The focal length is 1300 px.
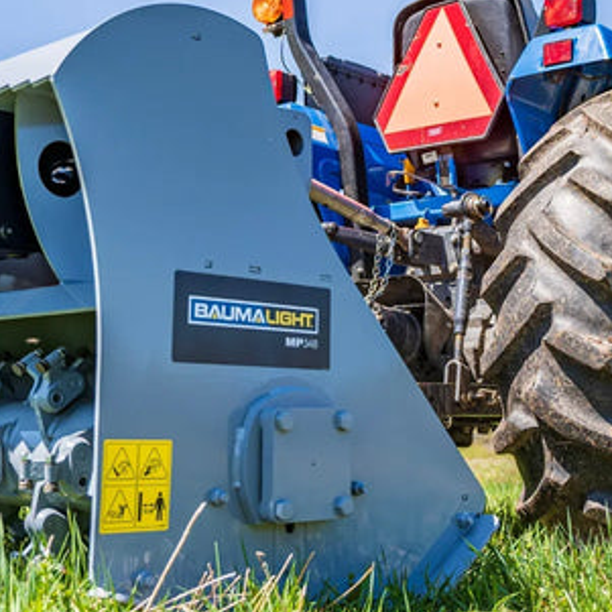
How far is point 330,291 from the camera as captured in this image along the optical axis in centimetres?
279

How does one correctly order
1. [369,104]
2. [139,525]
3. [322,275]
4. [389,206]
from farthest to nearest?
[369,104]
[389,206]
[322,275]
[139,525]

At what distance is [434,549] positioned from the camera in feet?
9.60

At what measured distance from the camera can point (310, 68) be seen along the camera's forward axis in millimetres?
4677

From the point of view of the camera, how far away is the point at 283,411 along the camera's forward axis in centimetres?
257

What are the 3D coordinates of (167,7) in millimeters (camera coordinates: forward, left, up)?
(2570, 279, 603)

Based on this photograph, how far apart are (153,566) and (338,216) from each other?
2.04 metres

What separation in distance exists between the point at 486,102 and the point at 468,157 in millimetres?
243

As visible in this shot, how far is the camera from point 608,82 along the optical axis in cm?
398

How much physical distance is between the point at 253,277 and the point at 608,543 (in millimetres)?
1104

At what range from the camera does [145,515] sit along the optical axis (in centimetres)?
236

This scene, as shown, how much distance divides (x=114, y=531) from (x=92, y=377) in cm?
54

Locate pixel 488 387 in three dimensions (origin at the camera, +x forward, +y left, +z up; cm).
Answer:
(330, -46, -20)

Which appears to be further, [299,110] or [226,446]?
[299,110]

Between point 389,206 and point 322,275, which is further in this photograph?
point 389,206

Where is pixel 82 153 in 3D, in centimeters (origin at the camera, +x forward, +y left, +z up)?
(237, 41, 28)

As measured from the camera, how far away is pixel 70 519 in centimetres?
256

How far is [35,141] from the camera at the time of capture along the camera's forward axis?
2708mm

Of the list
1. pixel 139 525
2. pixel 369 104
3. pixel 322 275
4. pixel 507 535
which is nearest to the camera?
pixel 139 525

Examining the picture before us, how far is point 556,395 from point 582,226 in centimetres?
42

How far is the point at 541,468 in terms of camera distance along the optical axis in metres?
3.17

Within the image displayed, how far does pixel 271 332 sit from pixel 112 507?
20.5 inches
